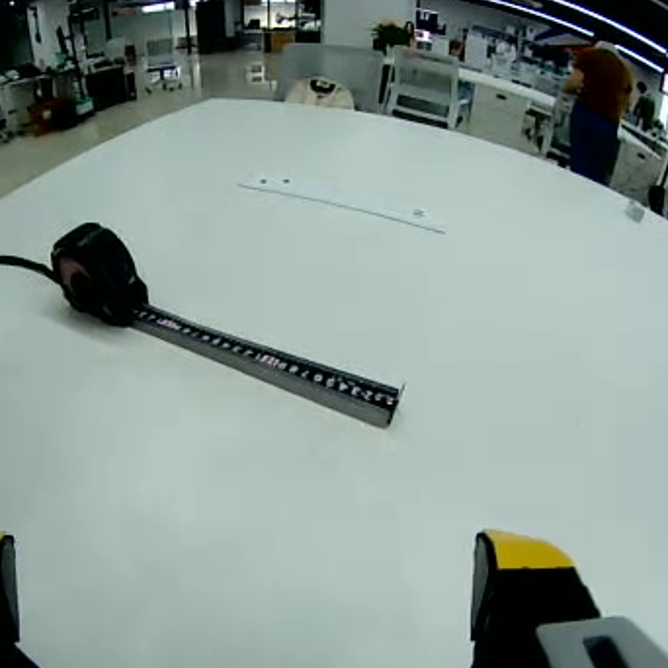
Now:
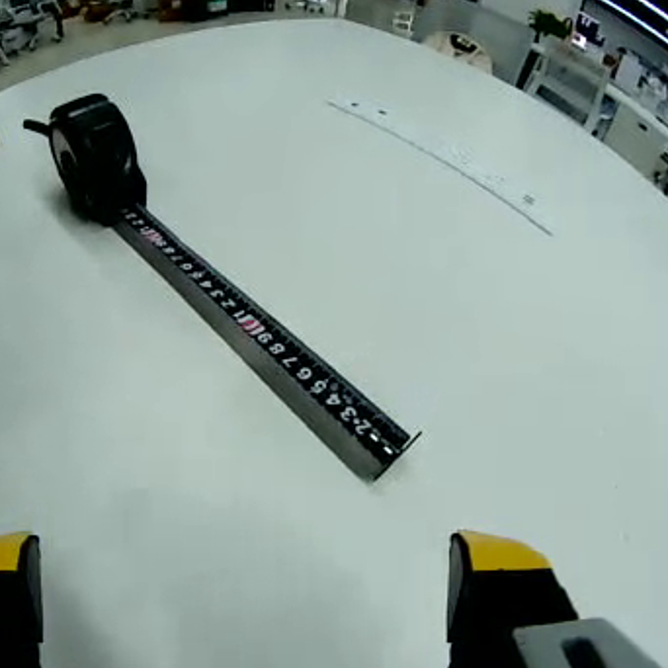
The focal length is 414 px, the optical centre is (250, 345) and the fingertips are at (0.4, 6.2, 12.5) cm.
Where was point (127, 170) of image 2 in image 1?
[132, 280]
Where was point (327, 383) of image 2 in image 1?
[334, 378]
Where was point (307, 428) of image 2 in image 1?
[331, 410]
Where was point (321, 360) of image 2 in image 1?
[324, 366]
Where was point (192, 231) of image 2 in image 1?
[192, 314]
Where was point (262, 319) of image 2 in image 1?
[275, 355]
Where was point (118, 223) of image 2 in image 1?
[133, 322]
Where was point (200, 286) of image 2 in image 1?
[222, 348]
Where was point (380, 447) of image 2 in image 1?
[383, 402]
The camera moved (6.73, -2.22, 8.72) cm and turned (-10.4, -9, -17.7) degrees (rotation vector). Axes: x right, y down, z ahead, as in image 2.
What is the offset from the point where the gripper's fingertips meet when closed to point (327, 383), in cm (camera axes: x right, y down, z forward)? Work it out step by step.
In image 1: (334, 378)
Lens distortion: small
Corrected for the turn = (334, 378) rotated by (10.4, 9, 17.7) degrees = (400, 339)
Parallax in x = 400 − 327 = 73 px
Pixels from centre = 400 − 250 = 150 px
Depth = (focal length × move right − pixels from centre × move ahead) / parallax = (414 × 6.73 − 150 × 8.72) / 73 = (2786.22 − 1308) / 73 = 1478.22 / 73 = 20.2 cm
Right of the camera = (x − centre x) × depth / focal length = (327 − 250) × 20.2 / 414 = 3.8 cm
Down from the camera = (y − centre y) × depth / focal length = (383 − 345) × 20.2 / 414 = 1.9 cm
From the fingertips = (right, down, depth) − fingertips = (3.8, 1.9, 20.2) − (0.4, 6.2, 12.5) = (3.4, -4.3, 7.7) cm
Would closing now pinch that exact spot? no
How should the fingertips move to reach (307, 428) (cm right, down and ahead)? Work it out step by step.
In image 1: (331, 410)
Lens distortion: small
Corrected for the turn = (331, 410) rotated by (10.4, 9, 17.7) degrees = (385, 369)
Parallax in x = 385 − 307 = 78 px
Pixels from centre = 385 − 250 = 135 px
Depth = (focal length × move right − pixels from centre × move ahead) / parallax = (414 × 6.73 − 135 × 8.72) / 78 = (2786.22 − 1177.2) / 78 = 1609.02 / 78 = 20.6 cm
Right of the camera = (x − centre x) × depth / focal length = (307 − 250) × 20.6 / 414 = 2.8 cm
Down from the camera = (y − centre y) × depth / focal length = (428 − 345) × 20.6 / 414 = 4.1 cm
From the fingertips = (right, down, depth) − fingertips = (2.8, 4.1, 20.6) − (0.4, 6.2, 12.5) = (2.4, -2.1, 8.1) cm
Would closing now pinch that exact spot? no
